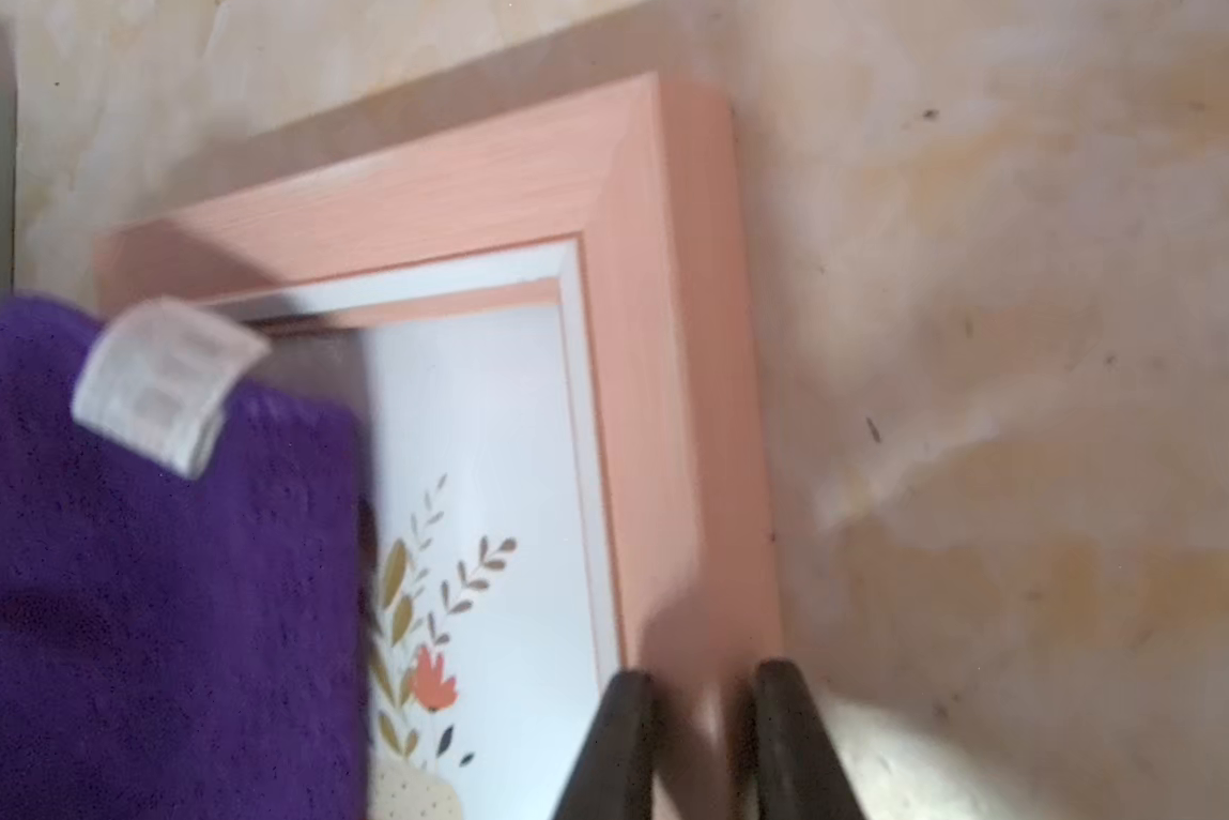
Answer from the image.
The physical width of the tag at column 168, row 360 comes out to 0.9 inches.
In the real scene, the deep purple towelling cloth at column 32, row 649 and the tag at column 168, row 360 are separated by 2.2 inches, point to point.
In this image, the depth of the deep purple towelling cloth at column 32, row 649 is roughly 5.1 inches.
